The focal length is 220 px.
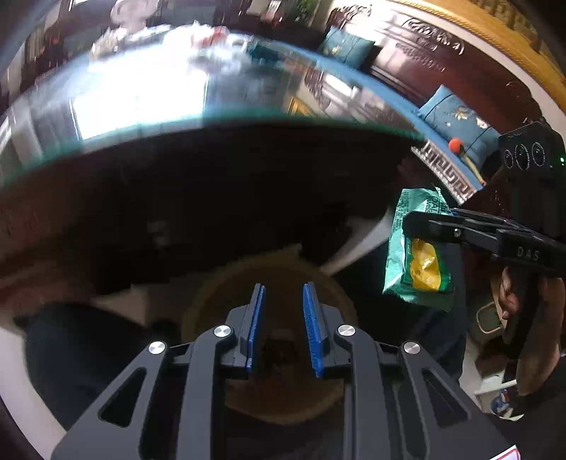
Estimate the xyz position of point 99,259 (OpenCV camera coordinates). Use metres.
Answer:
(-0.242, 0.031, 0.209)

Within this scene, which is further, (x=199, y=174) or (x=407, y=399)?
(x=199, y=174)

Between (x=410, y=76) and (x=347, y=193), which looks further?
(x=410, y=76)

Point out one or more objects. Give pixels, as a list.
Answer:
- blue cushion (456, 120)

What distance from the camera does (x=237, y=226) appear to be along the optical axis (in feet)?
0.969

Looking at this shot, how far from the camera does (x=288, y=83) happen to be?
228mm

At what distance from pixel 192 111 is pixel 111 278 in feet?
0.845

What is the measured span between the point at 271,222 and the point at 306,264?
112 millimetres

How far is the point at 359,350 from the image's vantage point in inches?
2.36

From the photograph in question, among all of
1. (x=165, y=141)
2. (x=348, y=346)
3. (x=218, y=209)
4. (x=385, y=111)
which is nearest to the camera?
(x=348, y=346)

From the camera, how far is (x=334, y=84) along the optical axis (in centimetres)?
30.8

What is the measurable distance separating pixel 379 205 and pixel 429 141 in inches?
18.75

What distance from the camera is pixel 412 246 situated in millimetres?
135

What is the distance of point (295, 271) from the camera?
0.392 metres

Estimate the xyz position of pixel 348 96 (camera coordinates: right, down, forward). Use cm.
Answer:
(10.2, -22.1, 28.1)

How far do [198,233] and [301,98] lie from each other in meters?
0.206

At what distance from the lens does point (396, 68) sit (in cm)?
102.2

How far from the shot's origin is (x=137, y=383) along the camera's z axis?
0.048 meters
